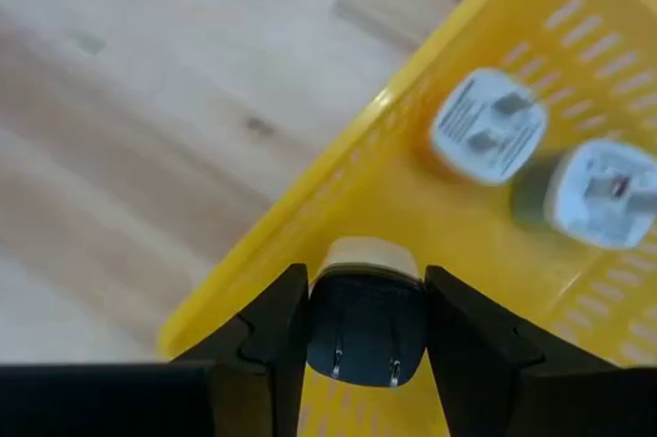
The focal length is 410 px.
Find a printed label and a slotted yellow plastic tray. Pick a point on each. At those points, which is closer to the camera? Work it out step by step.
Printed label: pixel (487, 125), depth ≈ 12.0 cm
Slotted yellow plastic tray: pixel (301, 237), depth ≈ 16.0 cm
Compare the depths: 12.0 < 16.0
Closer to the camera: printed label
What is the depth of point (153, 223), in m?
0.165
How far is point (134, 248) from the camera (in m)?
0.166
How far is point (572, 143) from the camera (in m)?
0.151
